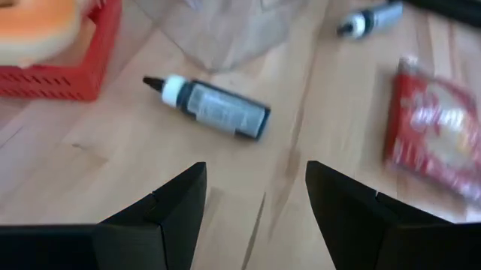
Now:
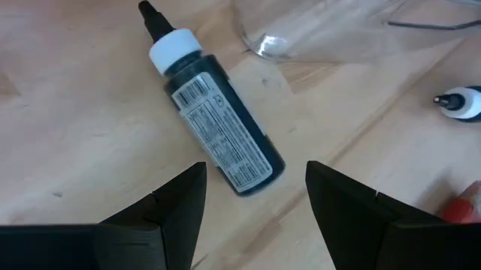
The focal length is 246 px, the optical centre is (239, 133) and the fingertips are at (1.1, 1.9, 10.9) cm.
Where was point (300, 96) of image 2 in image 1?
[257, 78]
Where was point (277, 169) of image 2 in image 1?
[266, 110]
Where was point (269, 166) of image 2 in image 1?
[261, 111]
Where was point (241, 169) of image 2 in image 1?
[248, 121]
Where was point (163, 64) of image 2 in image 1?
[173, 100]
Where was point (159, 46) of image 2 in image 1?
[166, 91]
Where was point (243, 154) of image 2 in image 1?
[244, 113]
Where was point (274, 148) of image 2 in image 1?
[258, 102]
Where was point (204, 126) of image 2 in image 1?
[213, 113]
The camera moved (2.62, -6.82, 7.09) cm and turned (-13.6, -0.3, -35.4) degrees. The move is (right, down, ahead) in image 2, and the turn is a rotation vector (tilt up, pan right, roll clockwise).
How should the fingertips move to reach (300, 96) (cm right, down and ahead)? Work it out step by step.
Same point in image 1: (257, 78)
Lens distortion: small
Corrected for the turn = (257, 78) rotated by (13.6, 0.3, 35.4) degrees = (309, 39)
Disparity in y = 39 - 96 = -57 px
Pixels from centre = 39 - 133 = -94 px
Depth = (focal length * move down - pixels from centre * move ahead) / disparity = (246 * (-6.82) - (-94) * 7.09) / (-57) = (-1677.72 - (-666.46)) / (-57) = -1011.26 / (-57) = 17.7 cm
Right of the camera = (x - centre x) * depth / focal length = (300 - 239) * 17.7 / 246 = 4.4 cm
Down from the camera = (y - centre y) * depth / focal length = (96 - 133) * 17.7 / 246 = -2.7 cm
Offset = (right, down, depth) - fingertips = (4.4, -2.7, 17.7) - (1.1, 1.9, 10.9) = (3.3, -4.6, 6.8) cm
Between the fingers? no
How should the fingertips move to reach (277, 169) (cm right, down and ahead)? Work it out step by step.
Same point in image 1: (266, 110)
Lens distortion: small
Corrected for the turn = (266, 110) rotated by (13.6, 0.3, 35.4) degrees = (295, 74)
Disparity in y = 74 - 169 = -95 px
Pixels from centre = 74 - 133 = -59 px
Depth = (focal length * move down - pixels from centre * move ahead) / disparity = (246 * (-6.82) - (-59) * 7.09) / (-95) = (-1677.72 - (-418.31)) / (-95) = -1259.41 / (-95) = 13.3 cm
Right of the camera = (x - centre x) * depth / focal length = (277 - 239) * 13.3 / 246 = 2.1 cm
Down from the camera = (y - centre y) * depth / focal length = (169 - 133) * 13.3 / 246 = 1.9 cm
Offset = (right, down, depth) - fingertips = (2.1, 1.9, 13.3) - (1.1, 1.9, 10.9) = (1.0, 0.0, 2.4) cm
Between the fingers? no
